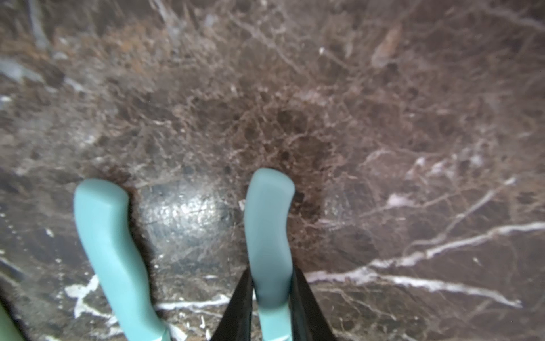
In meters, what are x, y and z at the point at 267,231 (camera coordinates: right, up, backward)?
(-0.001, -0.024, -0.080)

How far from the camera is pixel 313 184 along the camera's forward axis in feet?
0.265

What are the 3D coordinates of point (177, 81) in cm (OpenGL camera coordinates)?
(-3.3, 3.0, -6.8)

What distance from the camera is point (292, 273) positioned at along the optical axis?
89mm

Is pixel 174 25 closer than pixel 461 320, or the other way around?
pixel 174 25

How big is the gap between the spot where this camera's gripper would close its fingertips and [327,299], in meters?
0.034

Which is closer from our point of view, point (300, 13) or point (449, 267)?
point (300, 13)

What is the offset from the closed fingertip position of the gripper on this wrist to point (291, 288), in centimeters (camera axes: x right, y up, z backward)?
(0.9, 0.0, 0.7)

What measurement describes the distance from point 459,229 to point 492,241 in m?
0.019

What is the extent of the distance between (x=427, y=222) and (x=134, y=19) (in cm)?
13.7

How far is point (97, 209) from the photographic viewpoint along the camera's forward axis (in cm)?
7.3

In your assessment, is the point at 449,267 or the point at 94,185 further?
the point at 449,267

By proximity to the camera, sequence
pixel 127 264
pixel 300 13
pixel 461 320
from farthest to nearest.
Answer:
pixel 461 320
pixel 127 264
pixel 300 13

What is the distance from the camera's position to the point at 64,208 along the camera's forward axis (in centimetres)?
8.4

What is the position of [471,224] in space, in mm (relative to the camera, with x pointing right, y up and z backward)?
(92, -23, -87)

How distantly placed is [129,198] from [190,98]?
0.049 metres

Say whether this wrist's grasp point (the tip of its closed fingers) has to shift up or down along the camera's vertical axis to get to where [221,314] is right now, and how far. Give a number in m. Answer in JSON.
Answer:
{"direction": "down", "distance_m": 0.023}

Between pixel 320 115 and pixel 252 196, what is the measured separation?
0.130 ft

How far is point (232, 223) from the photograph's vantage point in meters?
0.087

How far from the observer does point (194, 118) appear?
0.072 metres

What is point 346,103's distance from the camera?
0.232ft

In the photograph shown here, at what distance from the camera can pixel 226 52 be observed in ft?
0.214

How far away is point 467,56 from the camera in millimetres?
66

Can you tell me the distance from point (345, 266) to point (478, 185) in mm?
66

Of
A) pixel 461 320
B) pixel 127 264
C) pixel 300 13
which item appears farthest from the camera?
pixel 461 320

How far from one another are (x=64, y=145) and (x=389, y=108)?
127 millimetres

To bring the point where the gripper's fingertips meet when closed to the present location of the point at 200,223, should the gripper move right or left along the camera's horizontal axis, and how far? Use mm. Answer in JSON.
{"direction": "left", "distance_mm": 32}
